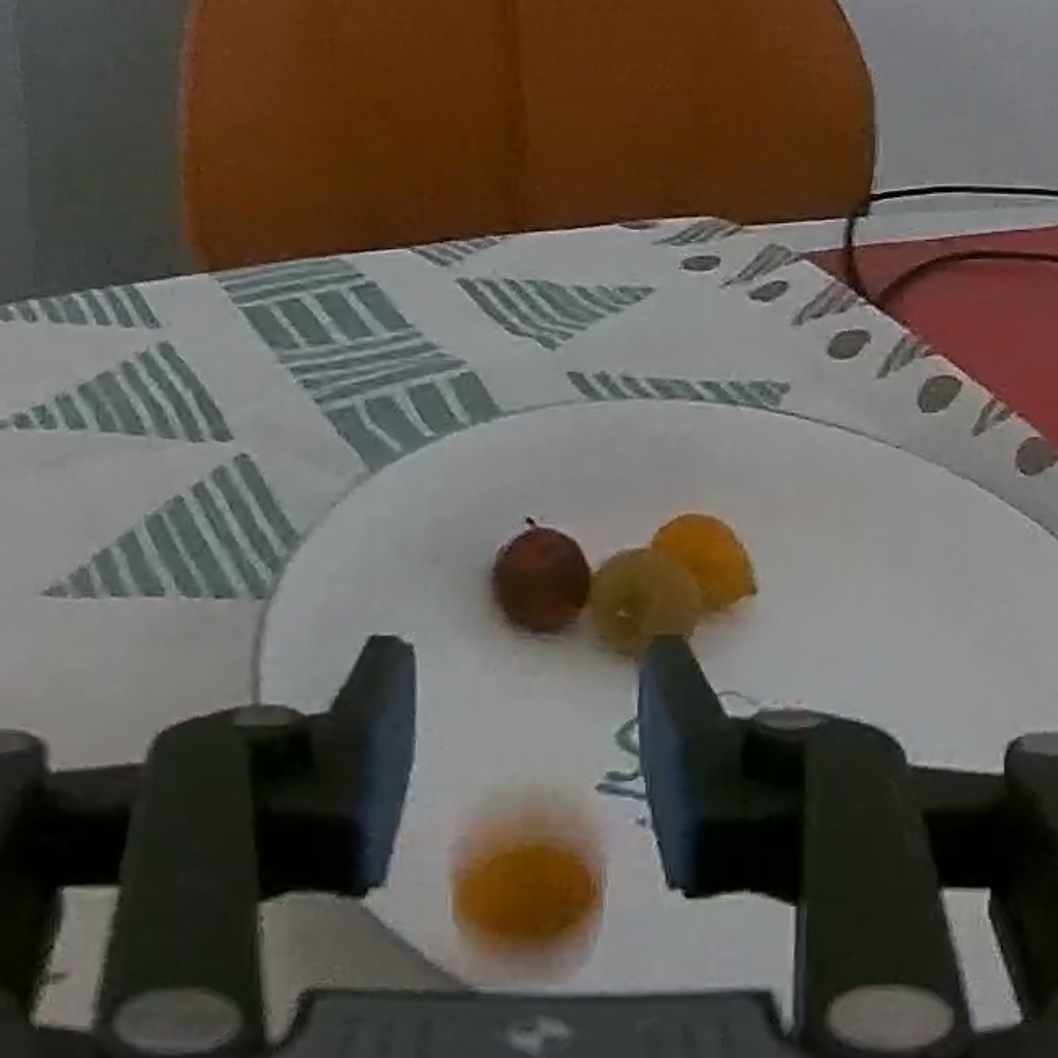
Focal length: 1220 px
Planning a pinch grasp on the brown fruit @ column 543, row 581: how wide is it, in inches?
1.0 in

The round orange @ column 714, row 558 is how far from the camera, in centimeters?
30.8 cm

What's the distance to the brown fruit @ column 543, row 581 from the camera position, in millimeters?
300 mm

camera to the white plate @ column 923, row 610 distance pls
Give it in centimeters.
30.6 cm

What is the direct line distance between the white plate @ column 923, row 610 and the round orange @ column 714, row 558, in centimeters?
5.8 cm

